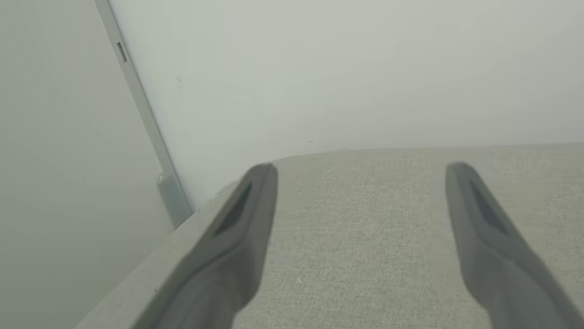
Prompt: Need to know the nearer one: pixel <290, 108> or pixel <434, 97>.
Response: Pixel <434, 97>.

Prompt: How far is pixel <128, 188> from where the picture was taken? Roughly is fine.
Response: 92 cm.

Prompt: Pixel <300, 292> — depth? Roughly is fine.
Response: 33 cm.

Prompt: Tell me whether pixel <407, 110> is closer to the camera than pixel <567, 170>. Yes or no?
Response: No.

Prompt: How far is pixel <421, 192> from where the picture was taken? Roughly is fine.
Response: 41 cm.

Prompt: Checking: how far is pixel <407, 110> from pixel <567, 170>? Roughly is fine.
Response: 34 cm.

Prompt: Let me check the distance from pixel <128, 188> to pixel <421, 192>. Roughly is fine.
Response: 68 cm.

